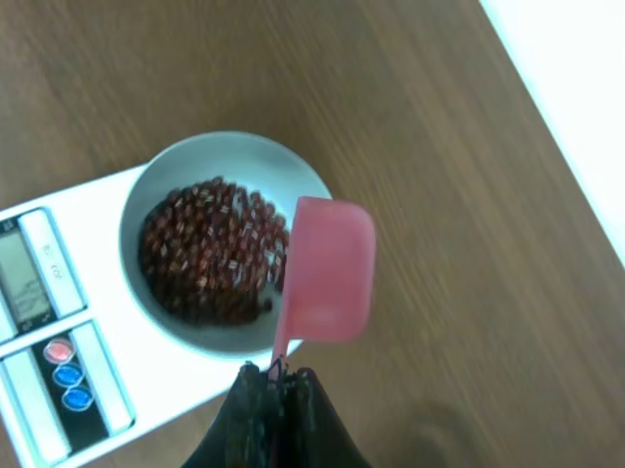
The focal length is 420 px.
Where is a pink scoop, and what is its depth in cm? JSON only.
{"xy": [331, 258], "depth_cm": 11.3}
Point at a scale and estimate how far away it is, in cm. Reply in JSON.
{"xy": [99, 368], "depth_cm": 24.6}
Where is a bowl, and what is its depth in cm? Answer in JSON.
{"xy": [255, 163], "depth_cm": 25.4}
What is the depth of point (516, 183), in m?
0.41
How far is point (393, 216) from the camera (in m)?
0.35
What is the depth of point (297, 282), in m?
0.11
